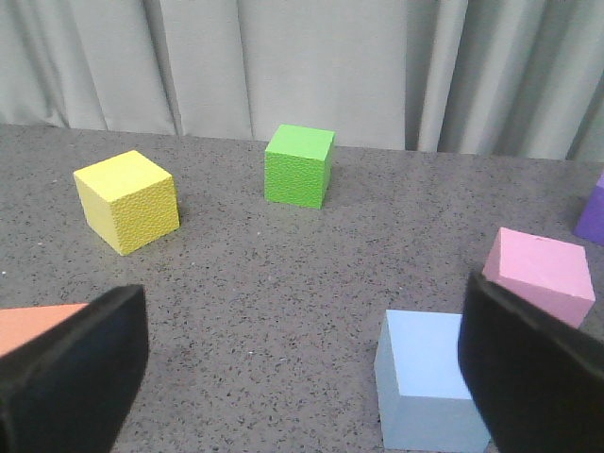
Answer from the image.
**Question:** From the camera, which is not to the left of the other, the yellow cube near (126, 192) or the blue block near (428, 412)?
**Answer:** the blue block

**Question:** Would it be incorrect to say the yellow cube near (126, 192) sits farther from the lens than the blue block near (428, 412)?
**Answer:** no

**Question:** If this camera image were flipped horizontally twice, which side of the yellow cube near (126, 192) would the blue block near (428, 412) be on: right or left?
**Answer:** right

